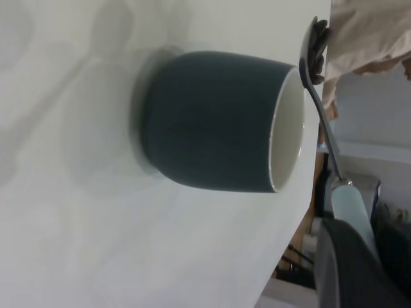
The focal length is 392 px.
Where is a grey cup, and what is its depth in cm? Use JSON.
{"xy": [218, 121], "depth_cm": 23.8}
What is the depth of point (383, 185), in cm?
361.9
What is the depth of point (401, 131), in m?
3.39
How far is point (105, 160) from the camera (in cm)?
23.7
